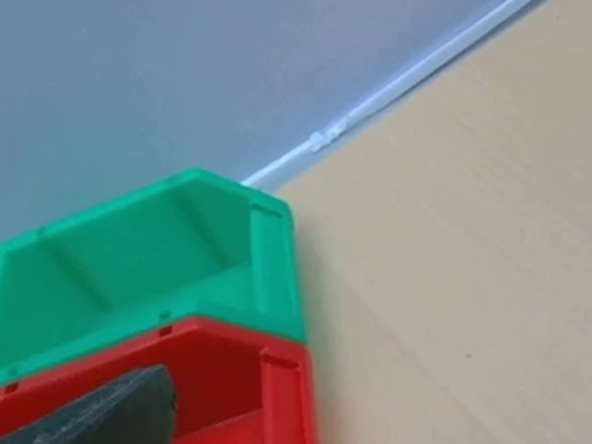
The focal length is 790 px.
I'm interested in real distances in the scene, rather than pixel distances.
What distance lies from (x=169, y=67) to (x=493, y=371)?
11.58 inches

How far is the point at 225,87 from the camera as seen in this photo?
0.566 m

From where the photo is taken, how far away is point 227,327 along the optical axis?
404 millimetres

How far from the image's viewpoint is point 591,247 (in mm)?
425

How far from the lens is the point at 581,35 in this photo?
56.1 centimetres

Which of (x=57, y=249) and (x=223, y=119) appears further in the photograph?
(x=223, y=119)

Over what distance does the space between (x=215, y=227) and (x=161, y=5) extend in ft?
0.468

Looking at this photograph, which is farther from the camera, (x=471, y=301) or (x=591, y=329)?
(x=471, y=301)

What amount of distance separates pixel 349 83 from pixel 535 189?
191 mm

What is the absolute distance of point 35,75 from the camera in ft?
1.666

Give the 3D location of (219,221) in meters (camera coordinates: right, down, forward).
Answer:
(-0.046, 0.000, 0.505)

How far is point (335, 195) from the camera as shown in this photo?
21.55 inches

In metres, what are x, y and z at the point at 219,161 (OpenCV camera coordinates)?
(-0.054, -0.043, 0.591)

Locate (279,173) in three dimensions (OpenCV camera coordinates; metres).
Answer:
(-0.011, -0.035, 0.598)

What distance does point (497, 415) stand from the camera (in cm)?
37.7

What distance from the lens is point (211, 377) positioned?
417 mm

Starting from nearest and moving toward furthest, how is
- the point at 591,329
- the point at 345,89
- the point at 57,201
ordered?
the point at 591,329 → the point at 57,201 → the point at 345,89

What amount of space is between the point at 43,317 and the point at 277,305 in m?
0.159

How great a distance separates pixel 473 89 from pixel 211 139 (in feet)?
0.629

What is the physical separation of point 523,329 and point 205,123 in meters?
0.277

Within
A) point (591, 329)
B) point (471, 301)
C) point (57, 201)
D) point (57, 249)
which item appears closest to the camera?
point (591, 329)

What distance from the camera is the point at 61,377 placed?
40.8 centimetres

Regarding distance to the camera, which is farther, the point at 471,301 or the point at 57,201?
the point at 57,201
